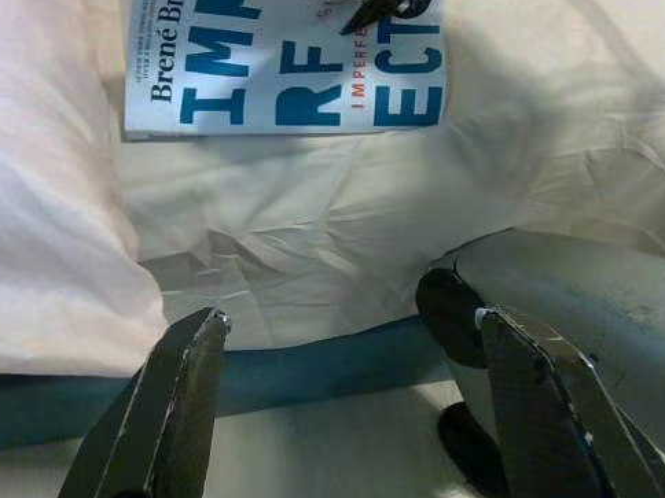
depth from camera for the surface at [25, 291]
Answer:
It's about 25.5 cm away.
depth from camera for the surface at [385, 34]
Answer:
It's about 34.3 cm away.
depth from camera for the surface at [113, 371]
Answer:
It's about 26.7 cm away.
depth from camera for the surface at [381, 51]
Answer:
It's about 34.2 cm away.
